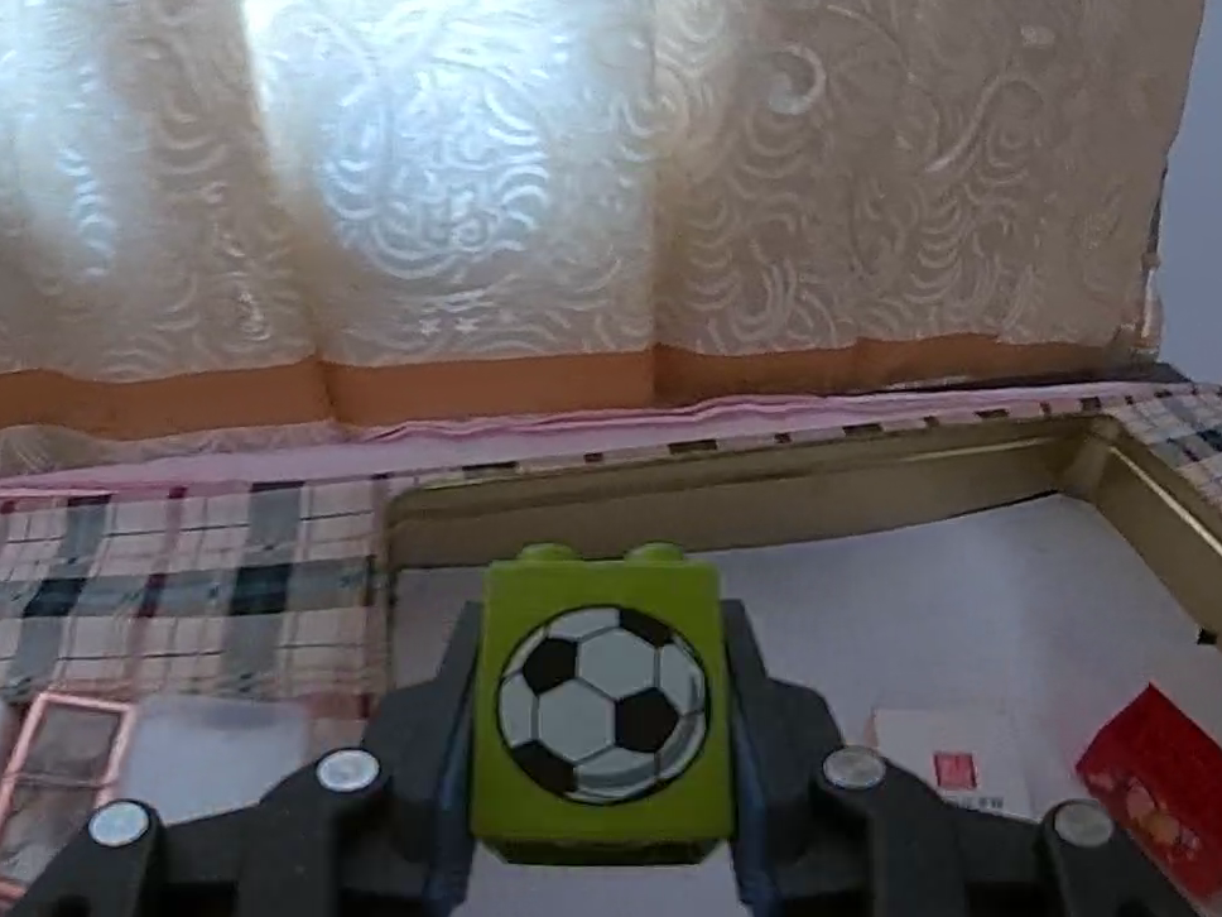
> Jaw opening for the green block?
0.03 meters
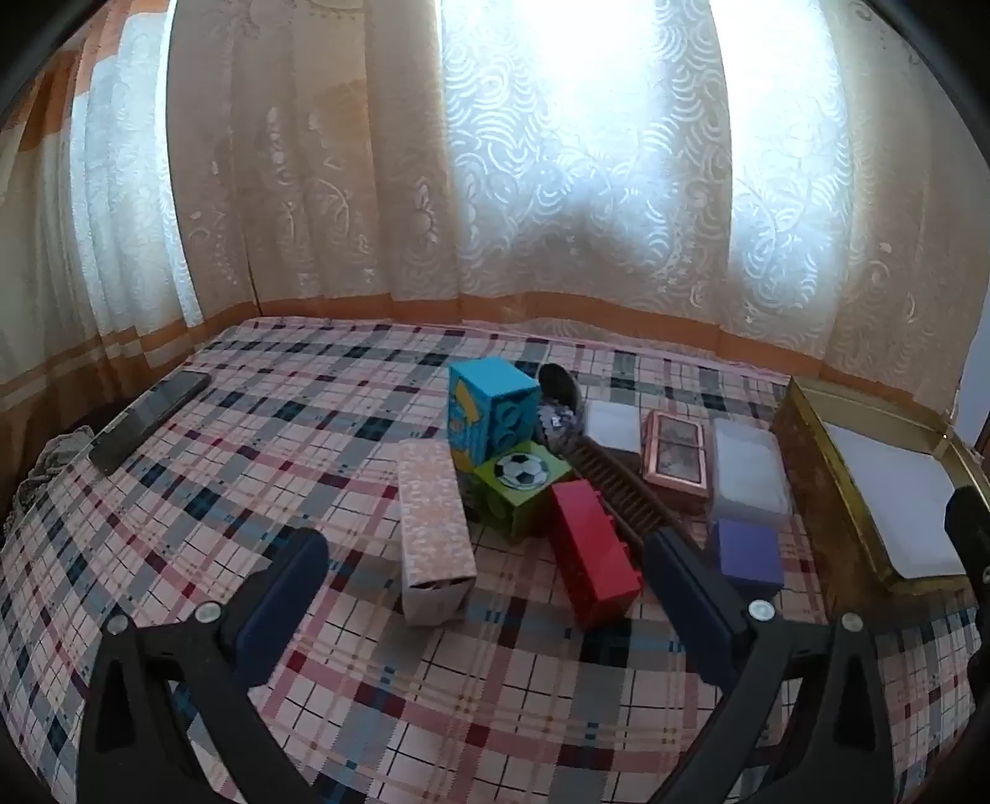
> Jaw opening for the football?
0.03 meters
